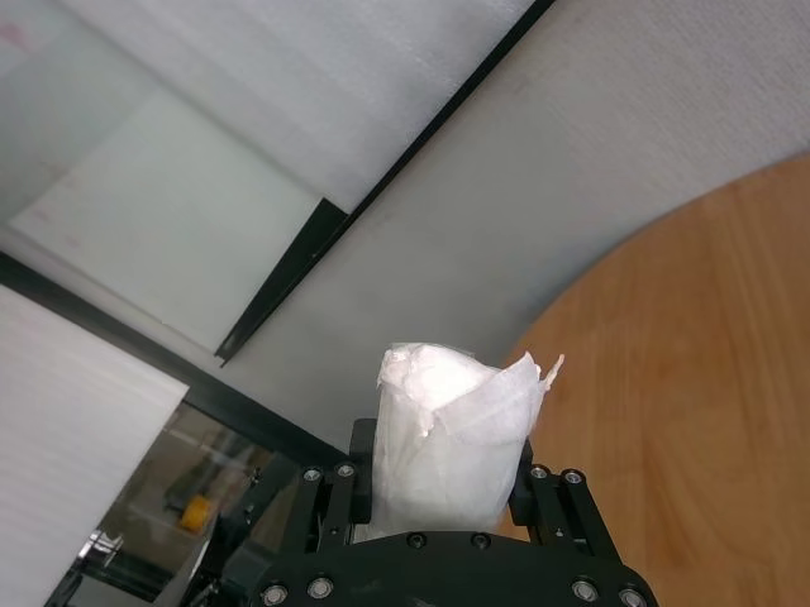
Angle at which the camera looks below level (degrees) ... 14
